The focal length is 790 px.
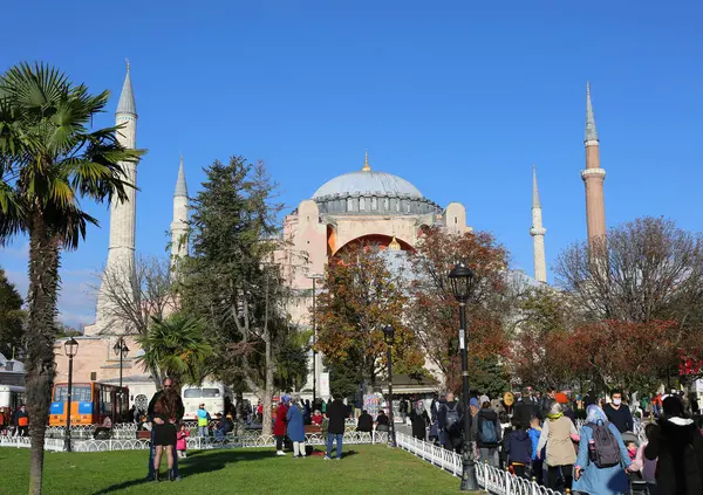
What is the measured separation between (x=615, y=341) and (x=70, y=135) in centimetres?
2600

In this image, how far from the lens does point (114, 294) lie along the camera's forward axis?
36.8 m

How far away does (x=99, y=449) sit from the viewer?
1991 centimetres

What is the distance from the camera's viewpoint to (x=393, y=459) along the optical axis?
15859mm

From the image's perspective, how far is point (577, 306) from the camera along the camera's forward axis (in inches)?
1532

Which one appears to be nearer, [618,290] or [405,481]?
[405,481]

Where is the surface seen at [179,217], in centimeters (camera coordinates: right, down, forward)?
(-1415, -251, 6538)

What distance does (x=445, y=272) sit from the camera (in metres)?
35.4

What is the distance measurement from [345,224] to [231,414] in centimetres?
4193

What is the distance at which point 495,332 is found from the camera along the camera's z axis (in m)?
34.5

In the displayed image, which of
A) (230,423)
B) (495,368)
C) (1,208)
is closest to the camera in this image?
(1,208)

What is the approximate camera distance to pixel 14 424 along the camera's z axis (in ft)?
98.3

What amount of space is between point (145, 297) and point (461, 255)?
16514 millimetres

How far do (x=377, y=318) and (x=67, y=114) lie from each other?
25.6 metres

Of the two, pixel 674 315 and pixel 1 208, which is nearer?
pixel 1 208

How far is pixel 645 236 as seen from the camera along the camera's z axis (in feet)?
115

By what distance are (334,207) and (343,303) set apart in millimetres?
38918

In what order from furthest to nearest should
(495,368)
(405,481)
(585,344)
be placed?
1. (495,368)
2. (585,344)
3. (405,481)

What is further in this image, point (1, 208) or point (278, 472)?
point (278, 472)

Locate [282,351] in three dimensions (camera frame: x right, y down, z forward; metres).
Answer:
(-2.49, 3.79, 28.83)

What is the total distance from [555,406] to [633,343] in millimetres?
23582

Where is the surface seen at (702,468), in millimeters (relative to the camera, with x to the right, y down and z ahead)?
(2557, 1614, 5781)

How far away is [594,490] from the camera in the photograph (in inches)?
307
